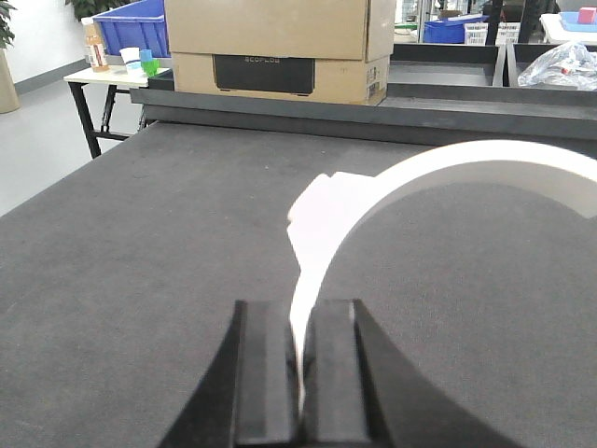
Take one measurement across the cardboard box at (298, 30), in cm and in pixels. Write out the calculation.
Real span ≈ 50.4 cm
Opposite edges: (169, 30), (393, 30)
Span in pixels = 393 - 169 = 224 px
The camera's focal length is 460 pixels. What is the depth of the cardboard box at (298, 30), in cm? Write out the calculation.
Depth = focal length × real span / span in pixels = 460 × 50.4 / 224 = 103.5 cm
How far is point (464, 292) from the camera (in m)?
0.580
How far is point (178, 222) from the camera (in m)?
0.754
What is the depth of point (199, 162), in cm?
94.5
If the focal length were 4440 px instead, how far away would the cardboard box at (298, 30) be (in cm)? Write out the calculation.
Depth = focal length × real span / span in pixels = 4440 × 50.4 / 224 = 999.0 cm
